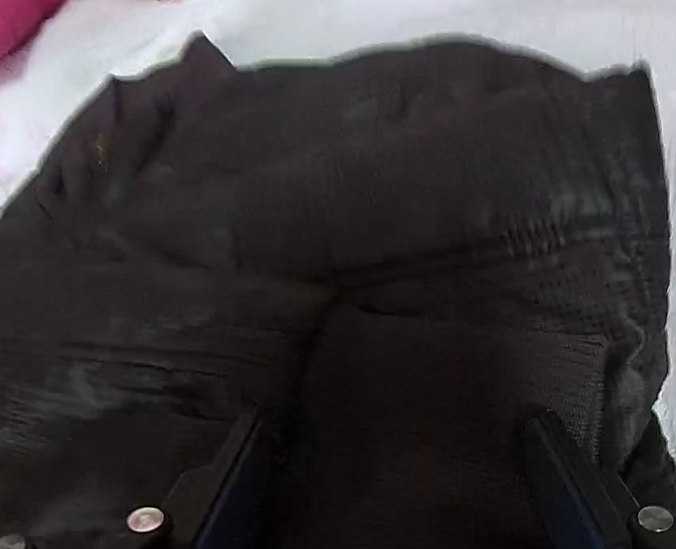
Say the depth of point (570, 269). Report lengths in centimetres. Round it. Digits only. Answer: 13
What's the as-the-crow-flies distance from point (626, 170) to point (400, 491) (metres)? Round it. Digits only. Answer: 0.12
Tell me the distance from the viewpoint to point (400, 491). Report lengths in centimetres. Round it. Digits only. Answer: 12
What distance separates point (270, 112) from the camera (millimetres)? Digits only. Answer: 235
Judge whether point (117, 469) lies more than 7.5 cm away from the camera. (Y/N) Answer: Y
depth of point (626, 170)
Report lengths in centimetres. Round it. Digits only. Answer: 14
